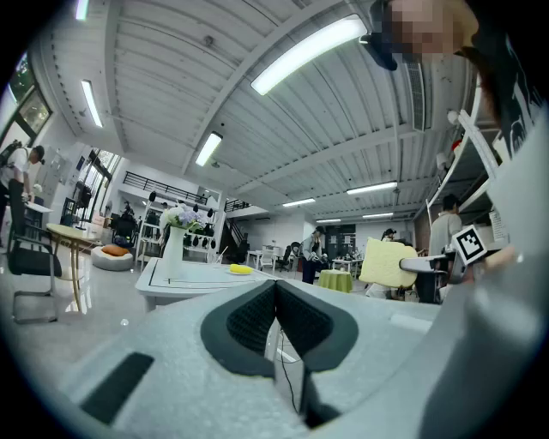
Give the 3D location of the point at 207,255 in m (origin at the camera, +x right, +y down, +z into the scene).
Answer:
(-2.213, 1.283, 3.843)

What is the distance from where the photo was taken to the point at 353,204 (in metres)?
4.602

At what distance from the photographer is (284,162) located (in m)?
2.933

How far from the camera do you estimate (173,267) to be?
0.487 meters

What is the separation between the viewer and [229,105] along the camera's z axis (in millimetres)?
1585

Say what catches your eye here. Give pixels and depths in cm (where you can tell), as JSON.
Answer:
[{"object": "small plate", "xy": [238, 273], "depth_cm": 83.0}, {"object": "bread", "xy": [384, 261]}, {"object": "white table", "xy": [184, 282], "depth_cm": 48.5}]

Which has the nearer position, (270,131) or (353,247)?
(270,131)

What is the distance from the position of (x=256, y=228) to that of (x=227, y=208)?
1.783 m

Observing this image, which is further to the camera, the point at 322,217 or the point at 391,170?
the point at 322,217

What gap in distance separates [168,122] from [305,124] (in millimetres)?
2588

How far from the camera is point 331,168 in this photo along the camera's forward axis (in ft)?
9.430

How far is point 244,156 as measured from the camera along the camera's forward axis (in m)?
2.852

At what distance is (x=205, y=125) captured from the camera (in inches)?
68.57

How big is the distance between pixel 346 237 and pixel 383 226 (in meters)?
1.592

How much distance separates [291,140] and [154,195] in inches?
133.22

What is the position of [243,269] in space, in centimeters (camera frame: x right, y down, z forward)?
(-22.7, 37.8, 86.9)

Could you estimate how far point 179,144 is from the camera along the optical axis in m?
2.357

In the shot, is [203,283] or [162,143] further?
[162,143]
